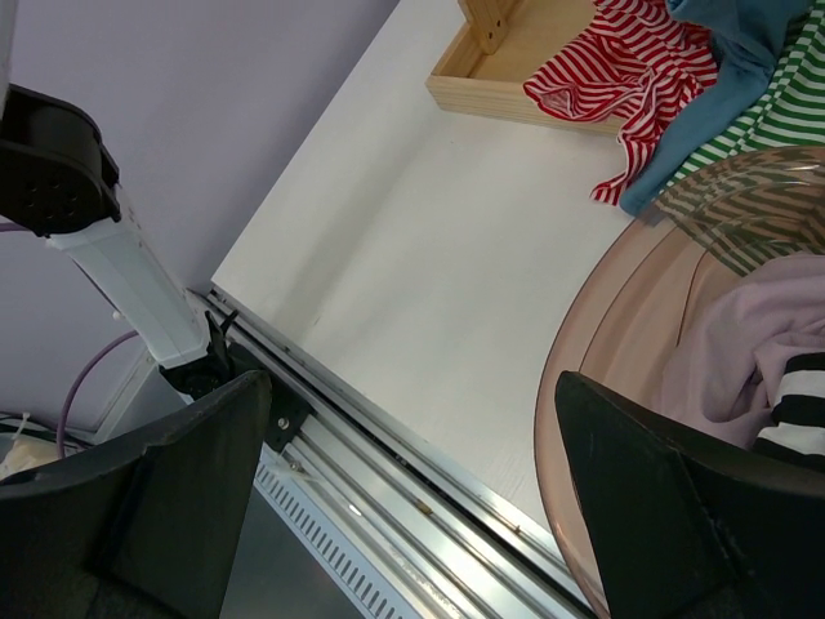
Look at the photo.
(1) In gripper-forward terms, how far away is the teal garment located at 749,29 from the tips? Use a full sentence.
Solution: Along the tool axis, the teal garment located at 749,29 sits beyond the tool tip by 30.2 centimeters.
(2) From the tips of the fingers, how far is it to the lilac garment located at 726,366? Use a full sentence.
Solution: The lilac garment located at 726,366 sits 28.7 centimeters from the gripper's fingertips.
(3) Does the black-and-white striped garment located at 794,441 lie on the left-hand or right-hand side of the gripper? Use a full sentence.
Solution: For alignment with the black-and-white striped garment located at 794,441, the direction of travel is right.
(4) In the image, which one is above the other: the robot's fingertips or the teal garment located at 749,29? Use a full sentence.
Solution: The teal garment located at 749,29 appears above the robot's fingertips in the image.
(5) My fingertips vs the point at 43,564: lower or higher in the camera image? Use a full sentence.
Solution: The fingertips are higher in the camera image.
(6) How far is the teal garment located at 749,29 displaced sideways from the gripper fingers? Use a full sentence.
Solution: The left-right offset of the teal garment located at 749,29 with respect to the end effector is 23.9 centimeters right.
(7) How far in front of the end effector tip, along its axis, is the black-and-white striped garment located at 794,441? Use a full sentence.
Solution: Along where the gripper points, the separation between its tips and the black-and-white striped garment located at 794,441 is 4.8 centimeters.
